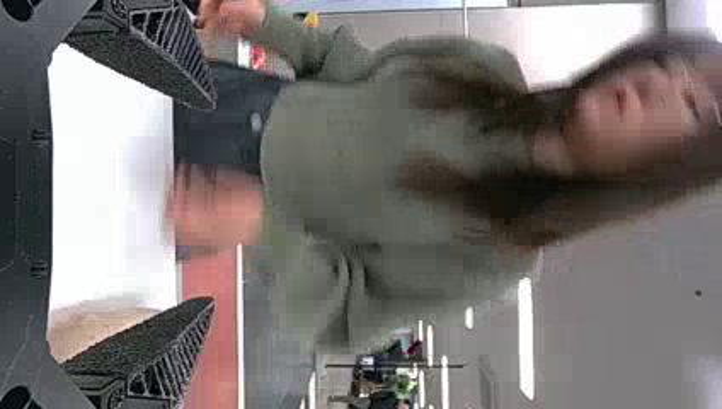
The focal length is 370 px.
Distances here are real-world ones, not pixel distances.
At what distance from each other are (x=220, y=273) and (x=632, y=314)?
2735mm

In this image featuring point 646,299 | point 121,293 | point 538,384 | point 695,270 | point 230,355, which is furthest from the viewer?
point 538,384

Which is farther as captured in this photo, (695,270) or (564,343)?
(564,343)

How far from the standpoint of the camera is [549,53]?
6.571ft

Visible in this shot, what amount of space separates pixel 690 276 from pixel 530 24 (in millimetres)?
1561

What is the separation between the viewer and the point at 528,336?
3.843 metres

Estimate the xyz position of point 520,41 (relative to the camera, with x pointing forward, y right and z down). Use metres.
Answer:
(2.014, 0.874, -0.886)

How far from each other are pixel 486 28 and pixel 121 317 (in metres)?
2.180

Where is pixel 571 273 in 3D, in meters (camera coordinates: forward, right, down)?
(3.034, 1.740, 0.585)

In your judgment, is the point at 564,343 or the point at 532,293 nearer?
the point at 564,343

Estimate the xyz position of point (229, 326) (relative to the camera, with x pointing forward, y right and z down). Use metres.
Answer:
(2.738, -0.984, 0.920)

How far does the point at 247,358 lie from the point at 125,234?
10.150 feet

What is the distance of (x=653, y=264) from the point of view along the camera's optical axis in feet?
6.948

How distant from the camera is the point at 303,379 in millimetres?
5291

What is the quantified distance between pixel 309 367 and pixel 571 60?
17.520ft

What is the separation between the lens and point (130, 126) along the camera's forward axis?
1.434 feet

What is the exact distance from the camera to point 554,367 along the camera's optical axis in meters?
3.304

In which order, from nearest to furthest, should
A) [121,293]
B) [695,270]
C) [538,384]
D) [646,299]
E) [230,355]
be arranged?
[121,293], [695,270], [646,299], [230,355], [538,384]

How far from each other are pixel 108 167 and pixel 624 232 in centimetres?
280.0

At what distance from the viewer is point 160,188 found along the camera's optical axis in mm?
500

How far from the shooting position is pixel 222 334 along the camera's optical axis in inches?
103.11

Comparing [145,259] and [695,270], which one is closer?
[145,259]

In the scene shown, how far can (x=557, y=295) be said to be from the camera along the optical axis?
324.9cm
